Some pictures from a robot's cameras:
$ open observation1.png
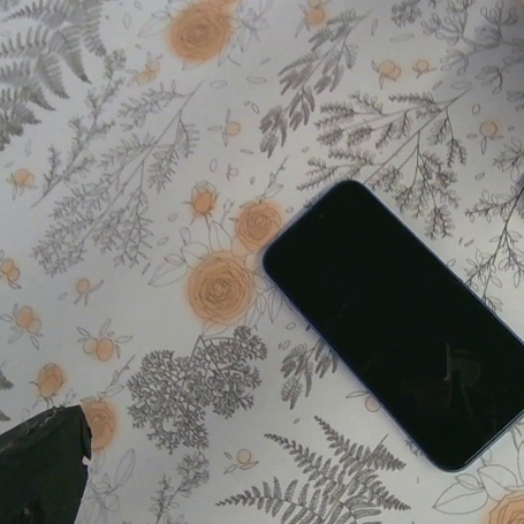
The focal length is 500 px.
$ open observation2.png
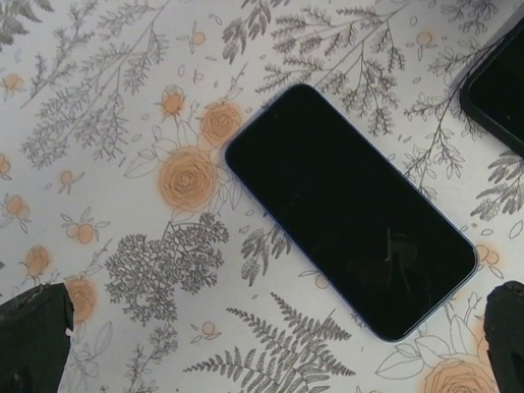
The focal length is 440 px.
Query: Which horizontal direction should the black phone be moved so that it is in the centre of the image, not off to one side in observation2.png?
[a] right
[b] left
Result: [b]
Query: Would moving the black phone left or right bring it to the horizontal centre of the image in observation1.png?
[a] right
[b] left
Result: [b]
